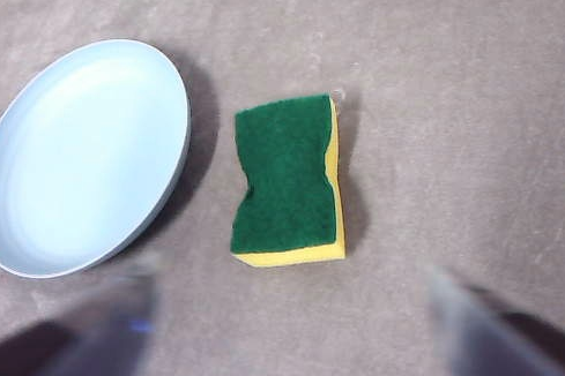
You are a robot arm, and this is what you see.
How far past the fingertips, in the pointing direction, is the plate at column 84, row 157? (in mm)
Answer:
281
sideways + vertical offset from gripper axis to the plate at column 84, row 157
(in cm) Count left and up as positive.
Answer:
(16.8, -6.9)
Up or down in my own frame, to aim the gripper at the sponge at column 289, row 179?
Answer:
down
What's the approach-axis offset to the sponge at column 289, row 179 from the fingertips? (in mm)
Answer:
173
